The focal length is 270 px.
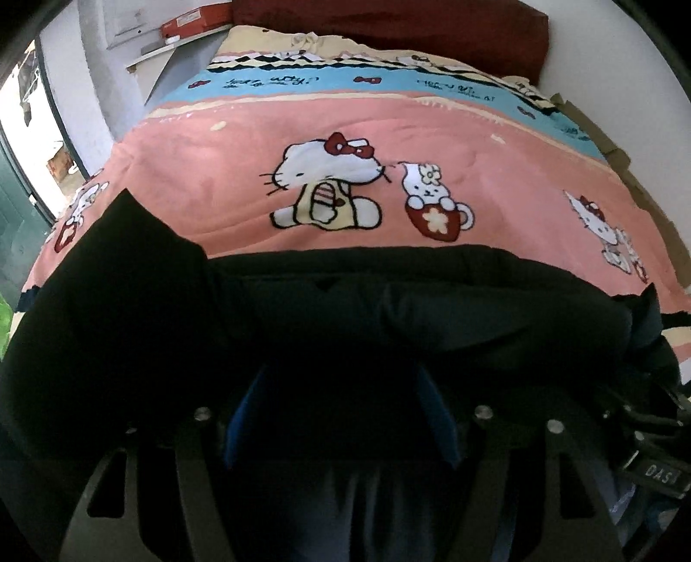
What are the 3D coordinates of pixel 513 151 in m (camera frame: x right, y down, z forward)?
(0.358, -0.293, 0.413)

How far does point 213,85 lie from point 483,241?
0.793 m

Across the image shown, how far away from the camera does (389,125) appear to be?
391 millimetres

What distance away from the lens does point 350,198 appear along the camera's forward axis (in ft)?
0.939

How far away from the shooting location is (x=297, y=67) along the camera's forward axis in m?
0.585

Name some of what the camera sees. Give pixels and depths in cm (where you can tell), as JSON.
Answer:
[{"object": "large black padded garment", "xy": [302, 311], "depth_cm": 11.9}, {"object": "pink cartoon-cat blanket", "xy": [388, 143], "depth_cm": 35.8}, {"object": "red box", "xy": [189, 26]}, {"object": "dark red headboard", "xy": [388, 30]}]

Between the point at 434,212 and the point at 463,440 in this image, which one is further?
the point at 434,212

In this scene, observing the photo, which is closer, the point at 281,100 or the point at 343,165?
the point at 343,165

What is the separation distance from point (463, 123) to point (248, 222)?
1.606ft

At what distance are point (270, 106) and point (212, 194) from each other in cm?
29.0

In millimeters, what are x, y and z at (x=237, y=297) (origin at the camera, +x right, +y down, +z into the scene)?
(-50, 3, 120)

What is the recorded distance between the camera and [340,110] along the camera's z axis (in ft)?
1.362

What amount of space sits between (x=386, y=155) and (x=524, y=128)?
0.549 metres

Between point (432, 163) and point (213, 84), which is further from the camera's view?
point (213, 84)

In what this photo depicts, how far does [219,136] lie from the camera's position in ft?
1.126

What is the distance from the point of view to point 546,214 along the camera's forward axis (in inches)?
12.78

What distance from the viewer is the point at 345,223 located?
0.271 metres

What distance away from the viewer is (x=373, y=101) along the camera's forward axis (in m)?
0.447
